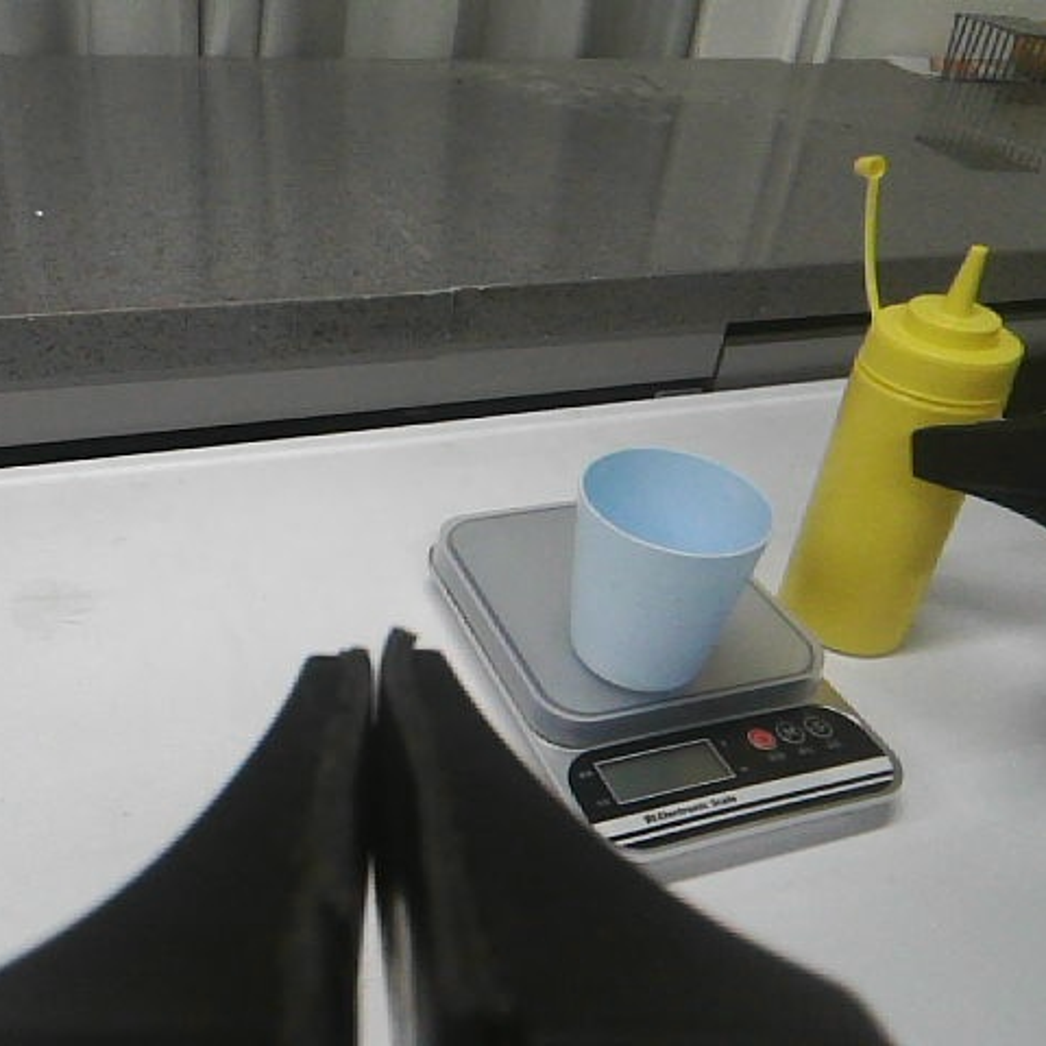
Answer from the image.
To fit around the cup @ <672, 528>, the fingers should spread 0.066 m.
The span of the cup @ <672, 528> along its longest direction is 0.102 m.
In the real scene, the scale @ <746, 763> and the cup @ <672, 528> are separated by 0.101 m, point to point.
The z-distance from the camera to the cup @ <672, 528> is 0.465 m.
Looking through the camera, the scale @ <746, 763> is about 0.445 m away.
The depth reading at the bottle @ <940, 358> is 0.454 m.
